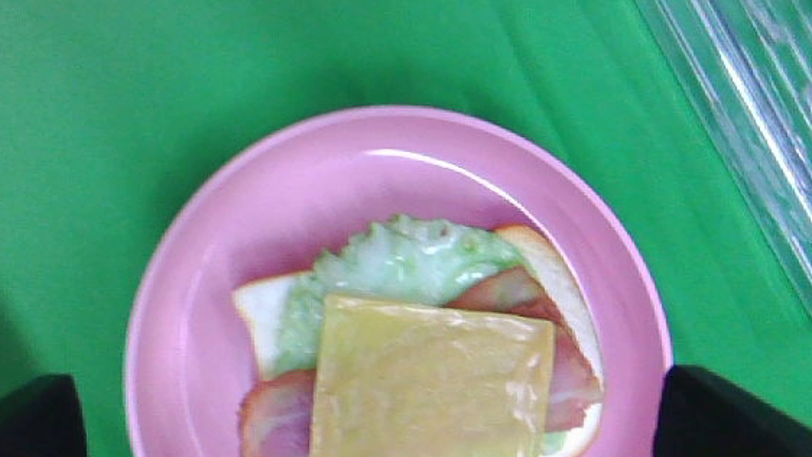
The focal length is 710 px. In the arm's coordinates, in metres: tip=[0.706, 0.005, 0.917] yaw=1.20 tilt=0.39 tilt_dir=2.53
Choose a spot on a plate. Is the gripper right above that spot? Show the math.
Plate: at (335, 171)
Where the gripper would land: (321, 322)
Error right in the image ≈ 0.006 m
Error up in the image ≈ 0.059 m
Image right, in the arm's axes = (cos(yaw), sin(yaw)) = (cos(1.20), sin(1.20)) = (0.362, 0.932)
Image up, in the arm's axes = (-sin(yaw), cos(yaw)) = (-0.932, 0.362)
Move = error right × image right + error up × image up = 0.006 × (0.362, 0.932) + 0.059 × (-0.932, 0.362) = (-0.053, 0.027) m
Goal = tip + move = (0.706, 0.005) + (-0.053, 0.027) = (0.653, 0.032) m
Length of the move = √((-0.053)² + 0.027²) = 0.059 m
Lined up (within 0.02 m)? 0.059 ≥ 0.02, so no
